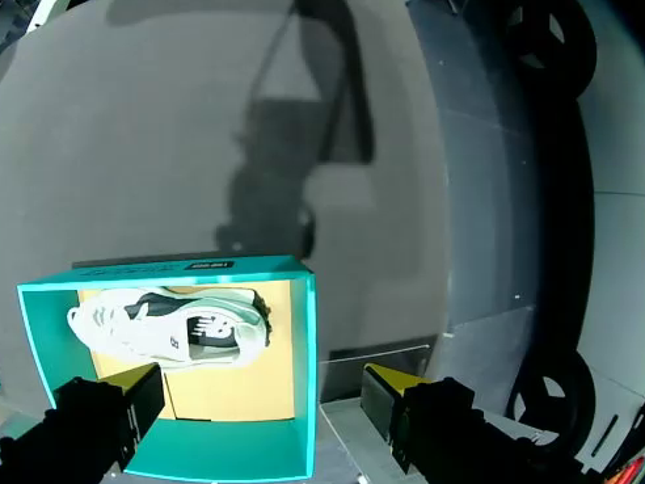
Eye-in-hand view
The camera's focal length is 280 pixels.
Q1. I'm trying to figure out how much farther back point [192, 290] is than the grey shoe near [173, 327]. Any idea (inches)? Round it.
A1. 4

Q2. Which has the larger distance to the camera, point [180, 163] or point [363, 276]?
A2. point [363, 276]

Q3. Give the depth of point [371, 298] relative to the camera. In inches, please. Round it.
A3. 17

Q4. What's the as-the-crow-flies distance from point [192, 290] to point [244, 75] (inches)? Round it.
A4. 13

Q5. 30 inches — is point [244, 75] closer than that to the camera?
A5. Yes.

